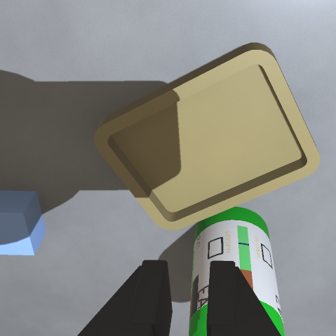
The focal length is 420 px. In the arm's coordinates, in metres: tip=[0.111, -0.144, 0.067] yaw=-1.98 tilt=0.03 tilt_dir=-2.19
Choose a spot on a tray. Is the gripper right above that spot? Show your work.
Tray: at (210, 139)
Spot straight below the gripper: (204, 77)
Error right in the picture ≈ 0.003 m
Error up in the picture ≈ -0.045 m
Picture right, in the arm's axes = (cos(yaw), sin(yaw)) = (cos(-1.98), sin(-1.98)) = (-0.398, -0.917)
Picture up, in the arm's axes = (-sin(yaw), cos(yaw)) = (0.917, -0.398)
Move = error right × picture right + error up × picture up = 0.003 × (-0.398, -0.917) + (-0.045) × (0.917, -0.398) = (-0.042, 0.015) m
Goal = tip + move = (0.111, -0.144) + (-0.042, 0.015) = (0.069, -0.129) m
Length of the move = √((-0.042)² + 0.015²) = 0.045 m
Lined up (within 0.02 m)? 0.045 ≥ 0.02, so no
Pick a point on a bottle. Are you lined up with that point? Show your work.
Bottle: at (248, 253)
Spot straight below the gripper: (204, 77)
Error right in the picture ≈ 0.026 m
Error up in the picture ≈ -0.102 m
Picture right, in the arm's axes = (cos(yaw), sin(yaw)) = (cos(-1.98), sin(-1.98)) = (-0.398, -0.917)
Picture up, in the arm's axes = (-sin(yaw), cos(yaw)) = (0.917, -0.398)
Move = error right × picture right + error up × picture up = 0.026 × (-0.398, -0.917) + (-0.102) × (0.917, -0.398) = (-0.104, 0.017) m
Goal = tip + move = (0.111, -0.144) + (-0.104, 0.017) = (0.007, -0.127) m
Length of the move = √((-0.104)² + 0.017²) = 0.105 m
Lined up (within 0.02 m)? 0.105 ≥ 0.02, so no
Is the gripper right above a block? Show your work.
Block: at (5, 222)
Spot straight below the gripper: (204, 77)
Error right in the picture ≈ -0.132 m
Error up in the picture ≈ -0.093 m
Picture right, in the arm's axes = (cos(yaw), sin(yaw)) = (cos(-1.98), sin(-1.98)) = (-0.398, -0.917)
Picture up, in the arm's axes = (-sin(yaw), cos(yaw)) = (0.917, -0.398)
Move = error right × picture right + error up × picture up = -0.132 × (-0.398, -0.917) + (-0.093) × (0.917, -0.398) = (-0.033, 0.158) m
Goal = tip + move = (0.111, -0.144) + (-0.033, 0.158) = (0.078, 0.014) m
Length of the move = √((-0.033)² + 0.158²) = 0.161 m
Lined up (within 0.02 m)? 0.161 ≥ 0.02, so no
